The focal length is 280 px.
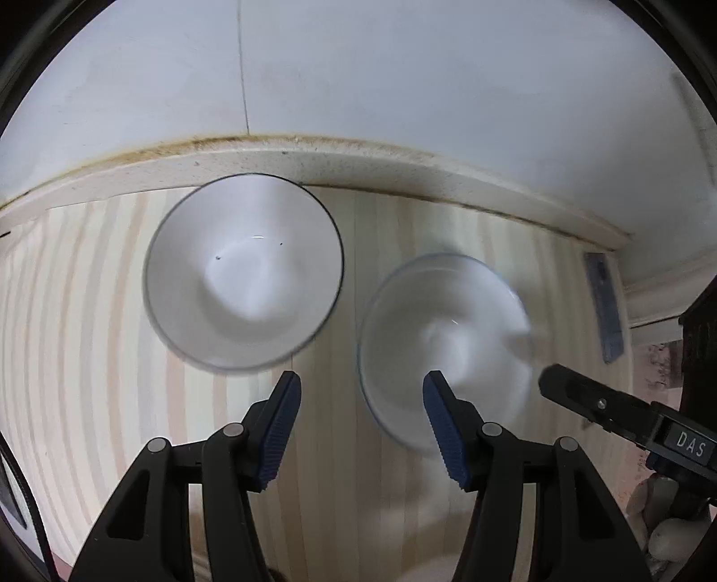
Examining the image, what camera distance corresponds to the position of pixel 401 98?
5.52 inches

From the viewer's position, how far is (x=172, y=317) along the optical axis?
121mm

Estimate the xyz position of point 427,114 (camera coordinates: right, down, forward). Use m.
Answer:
(0.046, -0.131, 0.153)

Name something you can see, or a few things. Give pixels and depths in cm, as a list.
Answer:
- blue-rimmed bowl (442,331): 19.7 cm
- speckled back ledge (358,156): 18.3 cm

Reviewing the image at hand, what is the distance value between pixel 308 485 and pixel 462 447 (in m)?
0.144

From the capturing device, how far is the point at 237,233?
17.5 cm

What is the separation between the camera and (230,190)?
14.1 centimetres

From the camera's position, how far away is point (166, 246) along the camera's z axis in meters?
0.126

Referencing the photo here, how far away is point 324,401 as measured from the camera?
0.179m

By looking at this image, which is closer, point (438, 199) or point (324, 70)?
point (324, 70)

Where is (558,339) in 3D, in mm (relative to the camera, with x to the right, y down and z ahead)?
(212, 37, 239)

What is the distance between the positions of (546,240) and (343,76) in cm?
27.6

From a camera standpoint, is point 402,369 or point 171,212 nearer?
point 171,212

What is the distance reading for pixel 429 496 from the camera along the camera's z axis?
177 mm

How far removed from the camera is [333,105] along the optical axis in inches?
5.74

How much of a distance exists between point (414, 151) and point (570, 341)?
0.260 m

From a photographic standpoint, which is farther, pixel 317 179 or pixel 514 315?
pixel 317 179

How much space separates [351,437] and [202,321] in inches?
5.08
